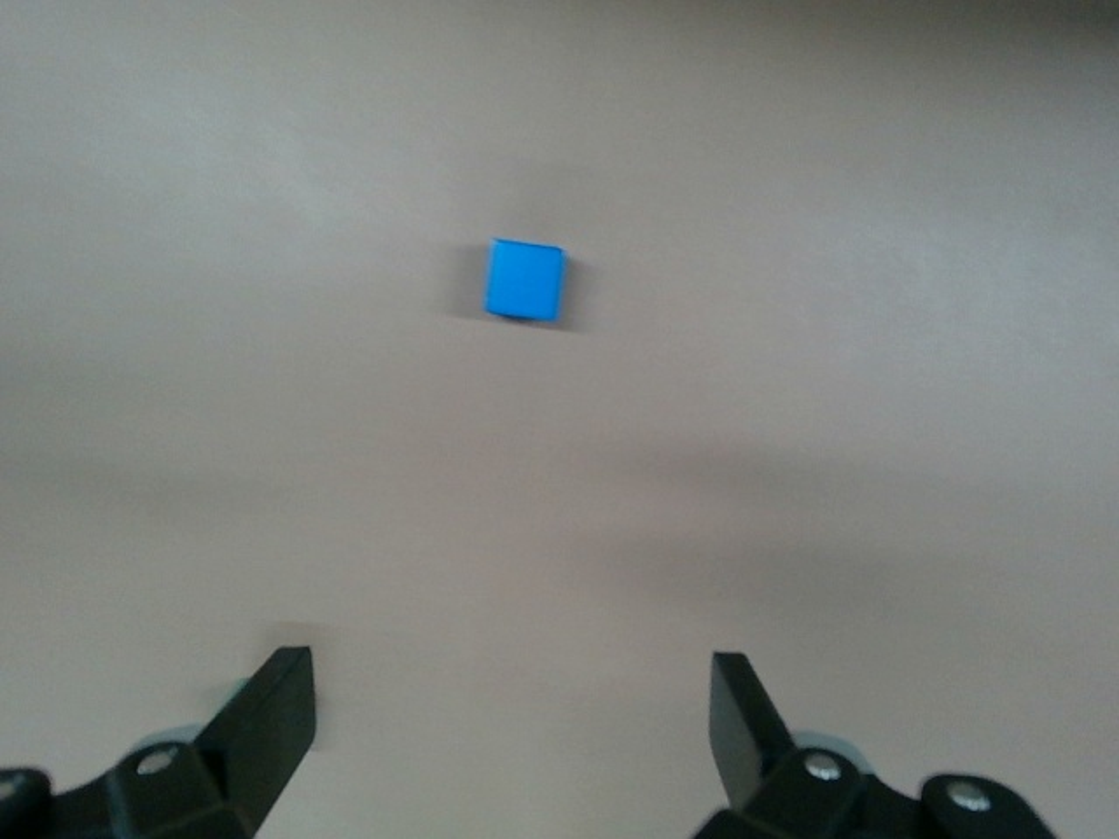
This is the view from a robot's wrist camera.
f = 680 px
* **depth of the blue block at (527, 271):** 458 mm
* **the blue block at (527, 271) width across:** 50 mm
